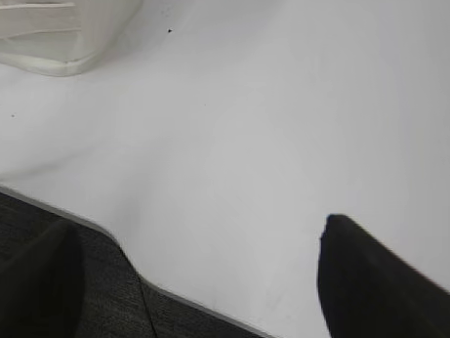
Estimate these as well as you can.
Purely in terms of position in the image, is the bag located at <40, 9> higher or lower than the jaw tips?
Higher
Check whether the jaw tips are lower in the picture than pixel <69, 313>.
No
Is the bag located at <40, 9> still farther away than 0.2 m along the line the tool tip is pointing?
Yes
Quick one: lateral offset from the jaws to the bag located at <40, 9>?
Left 0.110 m
